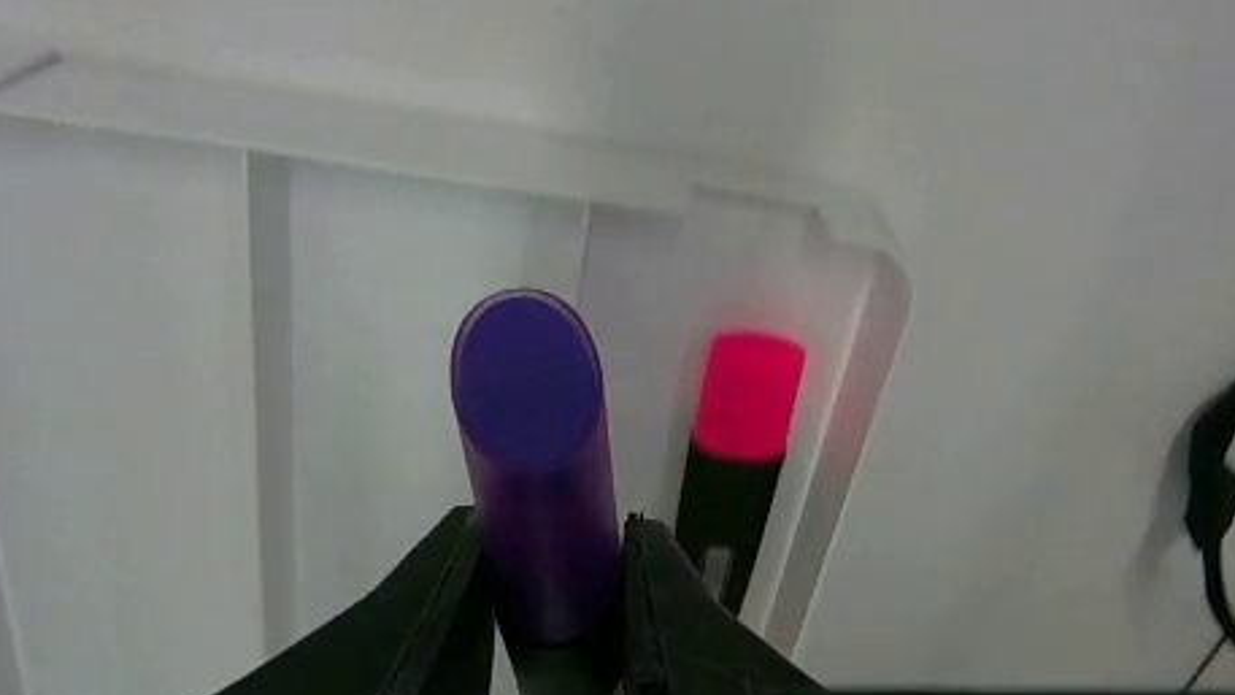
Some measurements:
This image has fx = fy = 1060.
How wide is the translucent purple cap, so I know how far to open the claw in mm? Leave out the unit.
14
